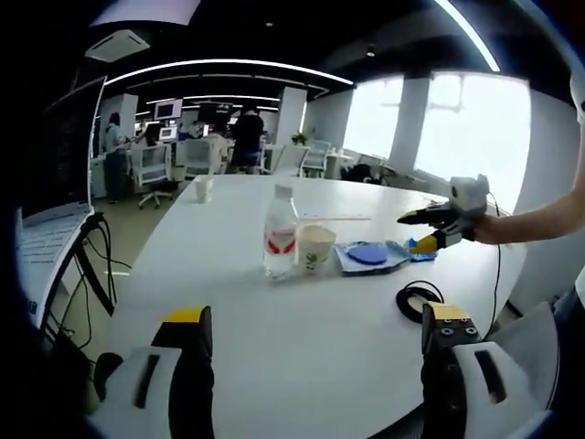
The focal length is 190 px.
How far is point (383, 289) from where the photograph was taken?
0.367m

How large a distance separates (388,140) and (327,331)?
3734 mm

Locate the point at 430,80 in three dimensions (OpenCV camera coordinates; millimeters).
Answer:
(1943, -2341, 2031)

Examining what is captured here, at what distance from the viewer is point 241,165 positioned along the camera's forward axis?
8.090 ft

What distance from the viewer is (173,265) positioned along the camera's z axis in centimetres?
31.7

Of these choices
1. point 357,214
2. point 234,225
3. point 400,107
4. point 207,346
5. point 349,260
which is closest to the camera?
point 207,346

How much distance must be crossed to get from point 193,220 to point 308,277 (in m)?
0.381

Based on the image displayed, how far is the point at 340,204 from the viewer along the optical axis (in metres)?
0.817

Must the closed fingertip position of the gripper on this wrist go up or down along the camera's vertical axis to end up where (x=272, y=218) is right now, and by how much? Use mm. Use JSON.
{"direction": "up", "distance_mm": 61}

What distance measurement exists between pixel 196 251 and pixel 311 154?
10.630 ft

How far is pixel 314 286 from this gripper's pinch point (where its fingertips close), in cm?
23.7

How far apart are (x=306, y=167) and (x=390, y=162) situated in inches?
60.90

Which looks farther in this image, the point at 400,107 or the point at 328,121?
the point at 328,121

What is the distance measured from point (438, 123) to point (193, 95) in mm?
6201

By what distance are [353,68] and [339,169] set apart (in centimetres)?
267.4

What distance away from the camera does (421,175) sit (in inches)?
99.54

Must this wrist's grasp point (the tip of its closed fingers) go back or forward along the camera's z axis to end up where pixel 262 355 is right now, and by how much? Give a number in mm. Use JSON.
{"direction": "forward", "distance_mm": 84}

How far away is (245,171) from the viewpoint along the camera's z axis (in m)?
2.504

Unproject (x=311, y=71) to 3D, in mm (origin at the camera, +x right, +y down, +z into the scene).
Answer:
(7, -3456, 3372)

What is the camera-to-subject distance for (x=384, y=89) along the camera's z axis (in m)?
3.096

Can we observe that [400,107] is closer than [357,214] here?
No

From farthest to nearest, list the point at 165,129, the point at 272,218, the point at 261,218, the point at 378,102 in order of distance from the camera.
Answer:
the point at 378,102, the point at 165,129, the point at 261,218, the point at 272,218

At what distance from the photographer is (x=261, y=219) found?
1.877ft

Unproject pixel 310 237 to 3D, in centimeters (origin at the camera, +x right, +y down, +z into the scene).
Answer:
(-0.1, 2.4, 36.3)

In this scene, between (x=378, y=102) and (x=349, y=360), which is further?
(x=378, y=102)

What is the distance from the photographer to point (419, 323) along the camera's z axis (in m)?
0.284

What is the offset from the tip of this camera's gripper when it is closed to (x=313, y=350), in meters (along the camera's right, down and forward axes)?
(0.007, 0.125, 0.104)
